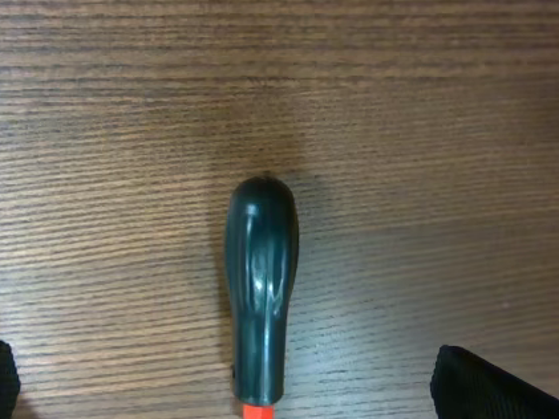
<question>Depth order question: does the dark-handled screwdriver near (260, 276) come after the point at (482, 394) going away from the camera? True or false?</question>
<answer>True</answer>
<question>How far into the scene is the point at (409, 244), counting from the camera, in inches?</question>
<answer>Around 6.3 in</answer>
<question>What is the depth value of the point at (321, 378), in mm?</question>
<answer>Around 169 mm</answer>
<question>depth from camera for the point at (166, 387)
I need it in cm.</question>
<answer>Around 15.6 cm</answer>
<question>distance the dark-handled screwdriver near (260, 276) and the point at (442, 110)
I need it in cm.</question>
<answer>Around 8.2 cm</answer>
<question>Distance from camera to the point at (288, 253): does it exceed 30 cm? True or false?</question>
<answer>False</answer>
